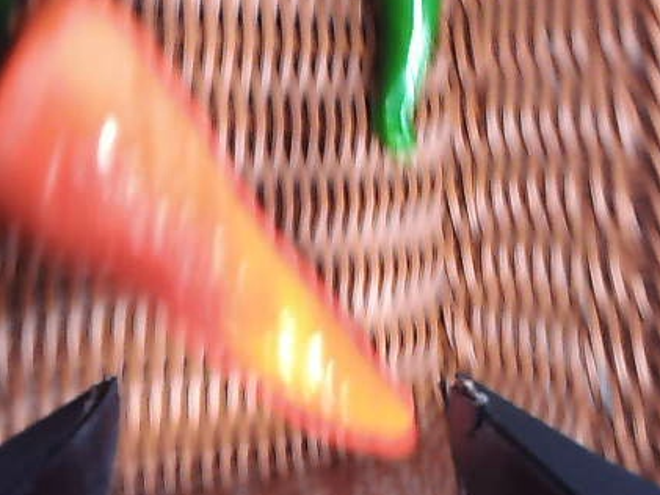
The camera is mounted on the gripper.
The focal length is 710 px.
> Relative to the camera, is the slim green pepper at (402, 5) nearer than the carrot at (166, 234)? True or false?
False.
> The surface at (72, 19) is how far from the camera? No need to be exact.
About 0.12 m.
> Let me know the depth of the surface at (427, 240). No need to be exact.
About 0.22 m.
